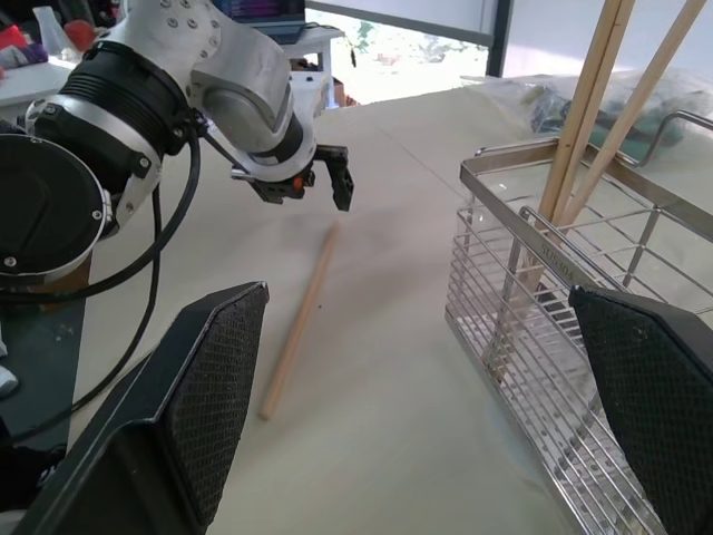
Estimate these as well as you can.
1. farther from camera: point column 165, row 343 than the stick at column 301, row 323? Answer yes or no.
No.
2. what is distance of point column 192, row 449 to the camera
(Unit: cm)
It's about 6.3 centimeters away.
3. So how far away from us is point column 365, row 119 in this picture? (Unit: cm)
About 70.1 centimeters.
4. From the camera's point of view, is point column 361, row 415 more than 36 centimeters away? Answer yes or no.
No.
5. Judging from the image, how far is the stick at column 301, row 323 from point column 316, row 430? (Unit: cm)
That's roughly 9.2 centimeters.
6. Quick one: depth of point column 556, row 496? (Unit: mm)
Close to 241 millimeters.
